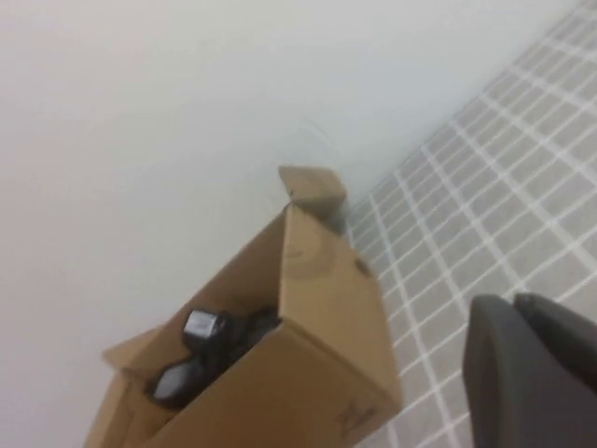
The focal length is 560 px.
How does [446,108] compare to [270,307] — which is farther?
[446,108]

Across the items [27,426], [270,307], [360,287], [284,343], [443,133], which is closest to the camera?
[284,343]

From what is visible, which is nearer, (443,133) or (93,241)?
(443,133)

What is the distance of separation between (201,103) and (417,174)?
0.30m

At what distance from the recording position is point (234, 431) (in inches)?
17.59

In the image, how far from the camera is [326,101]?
0.75m

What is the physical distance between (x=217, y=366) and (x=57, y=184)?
0.40 meters

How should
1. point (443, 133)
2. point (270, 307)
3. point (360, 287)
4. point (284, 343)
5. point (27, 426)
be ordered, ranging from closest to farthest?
point (284, 343), point (360, 287), point (270, 307), point (443, 133), point (27, 426)

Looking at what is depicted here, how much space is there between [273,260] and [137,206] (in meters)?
0.30

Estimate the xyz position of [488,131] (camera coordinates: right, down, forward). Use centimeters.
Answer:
(22.6, -11.3, 64.4)

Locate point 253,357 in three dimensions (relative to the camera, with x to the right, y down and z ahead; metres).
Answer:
(-0.027, 0.092, 0.409)

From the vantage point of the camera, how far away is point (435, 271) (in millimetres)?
531

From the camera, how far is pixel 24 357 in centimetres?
93.0

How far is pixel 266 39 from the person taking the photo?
71.7 centimetres

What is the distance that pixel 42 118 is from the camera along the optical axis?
0.76 metres

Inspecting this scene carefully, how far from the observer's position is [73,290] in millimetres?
875

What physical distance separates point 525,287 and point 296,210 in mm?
232

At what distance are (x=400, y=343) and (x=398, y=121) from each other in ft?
1.20

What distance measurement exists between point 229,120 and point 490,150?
13.39 inches

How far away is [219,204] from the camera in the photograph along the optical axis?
81.5cm

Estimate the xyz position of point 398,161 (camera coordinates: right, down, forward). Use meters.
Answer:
(0.151, -0.097, 0.783)

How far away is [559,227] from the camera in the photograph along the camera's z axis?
44.2 cm
